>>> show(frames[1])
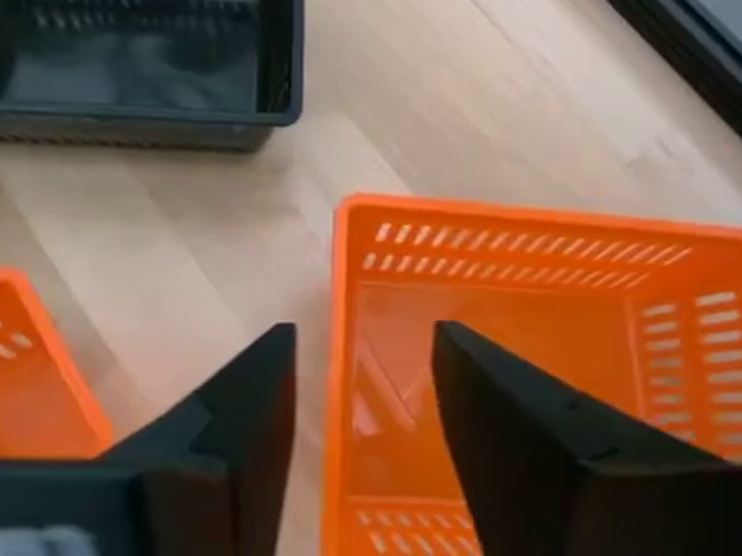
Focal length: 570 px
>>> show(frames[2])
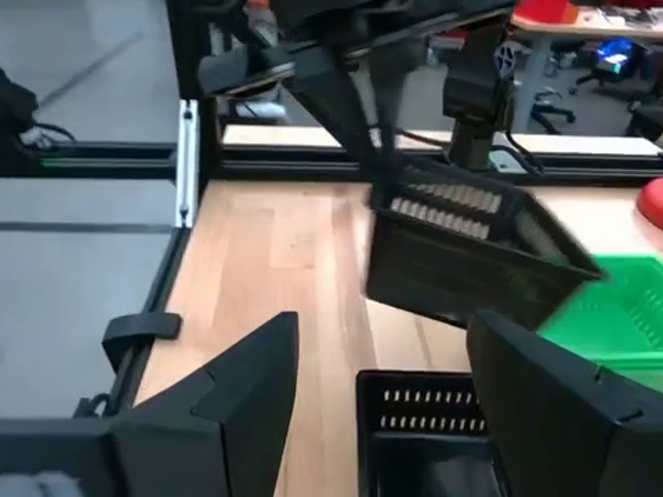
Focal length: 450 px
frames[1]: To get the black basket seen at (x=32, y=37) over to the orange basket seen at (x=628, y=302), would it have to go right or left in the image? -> right
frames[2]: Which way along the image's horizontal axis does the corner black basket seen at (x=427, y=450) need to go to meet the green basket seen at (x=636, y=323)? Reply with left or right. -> right
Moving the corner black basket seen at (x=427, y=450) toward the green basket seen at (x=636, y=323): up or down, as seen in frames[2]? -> up
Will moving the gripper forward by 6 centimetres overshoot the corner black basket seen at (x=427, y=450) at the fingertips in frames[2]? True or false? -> false
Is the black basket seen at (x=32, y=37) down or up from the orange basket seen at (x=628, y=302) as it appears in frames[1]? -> up
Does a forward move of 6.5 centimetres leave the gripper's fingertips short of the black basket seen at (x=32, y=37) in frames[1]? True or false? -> true
